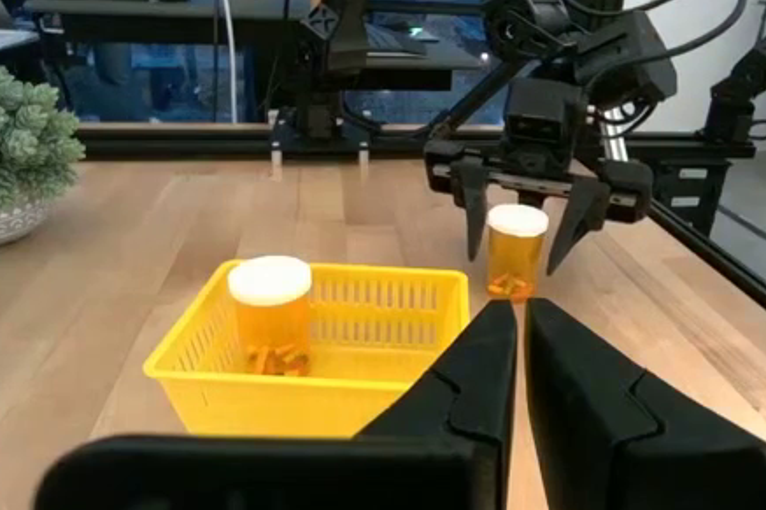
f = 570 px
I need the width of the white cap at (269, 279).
~44 millimeters
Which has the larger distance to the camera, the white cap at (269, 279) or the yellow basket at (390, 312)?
The yellow basket
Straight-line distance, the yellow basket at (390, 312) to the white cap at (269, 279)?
~83 millimeters
